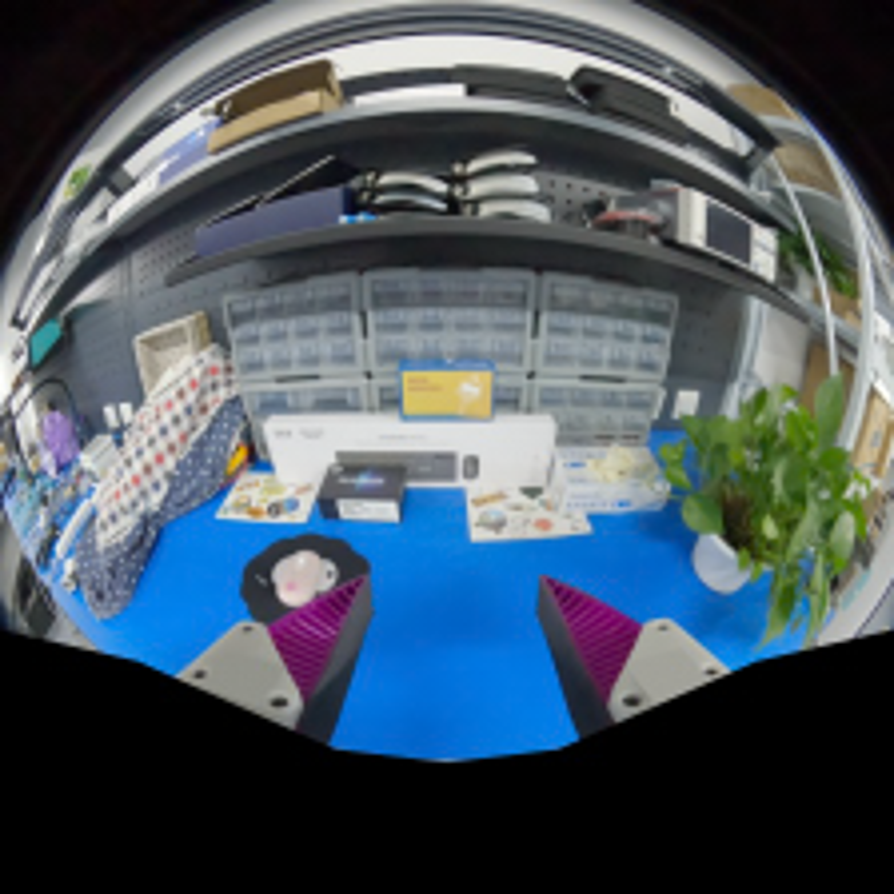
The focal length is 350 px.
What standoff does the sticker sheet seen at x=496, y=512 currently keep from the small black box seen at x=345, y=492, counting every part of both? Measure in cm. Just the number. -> 11
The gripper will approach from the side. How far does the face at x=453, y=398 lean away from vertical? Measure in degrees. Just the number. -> 1
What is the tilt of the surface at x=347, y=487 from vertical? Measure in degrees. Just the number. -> 86
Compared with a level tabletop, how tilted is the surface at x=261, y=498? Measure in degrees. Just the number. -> 1
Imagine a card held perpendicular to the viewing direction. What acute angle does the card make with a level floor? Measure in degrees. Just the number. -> 58
